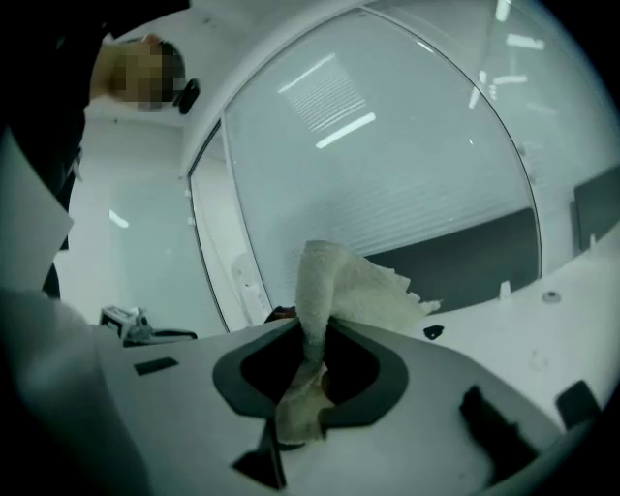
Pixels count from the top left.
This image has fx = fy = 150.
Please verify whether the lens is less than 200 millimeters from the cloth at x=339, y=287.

Yes.

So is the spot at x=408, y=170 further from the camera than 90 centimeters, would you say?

No.

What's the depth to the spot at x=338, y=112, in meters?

0.448 meters.

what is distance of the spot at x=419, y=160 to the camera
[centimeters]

35.9 centimeters.

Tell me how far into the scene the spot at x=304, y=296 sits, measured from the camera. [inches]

3.5 inches.

